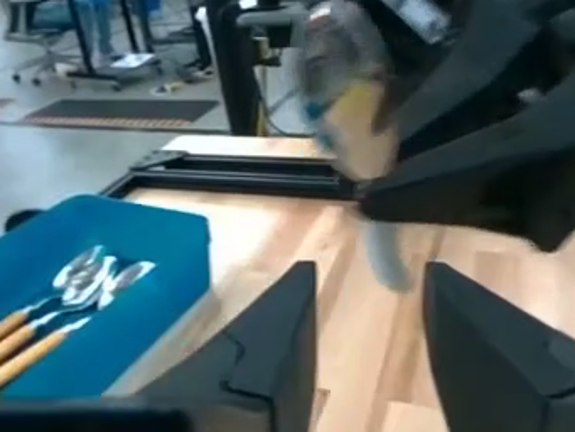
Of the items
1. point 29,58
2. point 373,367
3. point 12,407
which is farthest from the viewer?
point 29,58

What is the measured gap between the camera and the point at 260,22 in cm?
100.2

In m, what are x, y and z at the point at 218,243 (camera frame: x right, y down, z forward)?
(-0.074, 0.029, 0.599)

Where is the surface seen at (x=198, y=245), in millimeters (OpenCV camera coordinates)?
(-79, 26, 493)

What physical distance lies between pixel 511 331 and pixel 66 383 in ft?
1.253

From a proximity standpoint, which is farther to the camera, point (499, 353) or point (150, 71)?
point (150, 71)

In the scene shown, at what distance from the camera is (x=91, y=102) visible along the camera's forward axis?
13.725 feet

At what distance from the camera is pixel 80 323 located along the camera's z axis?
19.57 inches

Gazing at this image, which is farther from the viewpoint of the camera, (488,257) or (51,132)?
(51,132)

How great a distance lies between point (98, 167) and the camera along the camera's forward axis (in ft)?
10.127

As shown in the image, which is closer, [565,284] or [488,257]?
[565,284]

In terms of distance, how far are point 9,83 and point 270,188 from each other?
5073mm

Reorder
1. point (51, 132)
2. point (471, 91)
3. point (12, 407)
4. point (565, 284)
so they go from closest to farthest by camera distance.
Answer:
point (12, 407) < point (471, 91) < point (565, 284) < point (51, 132)

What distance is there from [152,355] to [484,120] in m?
0.364

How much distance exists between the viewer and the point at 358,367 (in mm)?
415

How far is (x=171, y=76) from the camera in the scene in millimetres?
4487

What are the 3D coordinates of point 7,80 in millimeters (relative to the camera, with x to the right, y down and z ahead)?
(-2527, -1234, 5022)

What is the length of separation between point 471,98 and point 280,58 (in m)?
0.972

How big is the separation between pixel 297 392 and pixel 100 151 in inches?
135.68

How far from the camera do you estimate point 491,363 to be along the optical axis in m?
0.072

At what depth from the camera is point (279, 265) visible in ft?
1.785

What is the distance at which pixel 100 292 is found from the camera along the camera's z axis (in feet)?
1.712

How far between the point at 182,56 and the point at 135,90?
582mm
